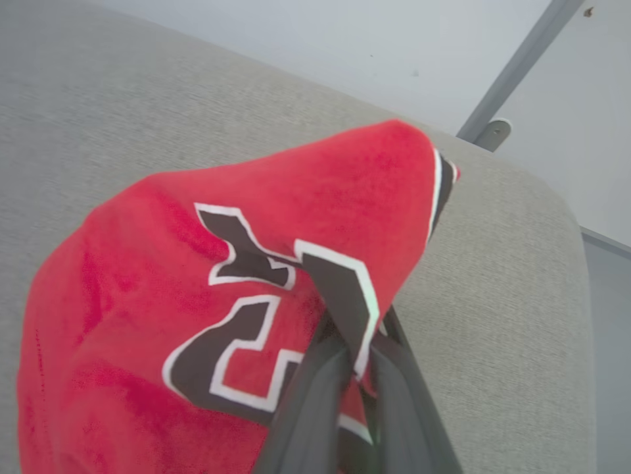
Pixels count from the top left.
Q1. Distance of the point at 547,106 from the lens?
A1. about 49 centimetres

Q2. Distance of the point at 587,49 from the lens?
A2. about 41 centimetres

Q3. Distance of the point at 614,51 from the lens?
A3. about 40 centimetres

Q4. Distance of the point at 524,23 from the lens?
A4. about 35 centimetres

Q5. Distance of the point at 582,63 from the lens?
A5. about 42 centimetres

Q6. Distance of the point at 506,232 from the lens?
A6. about 30 centimetres

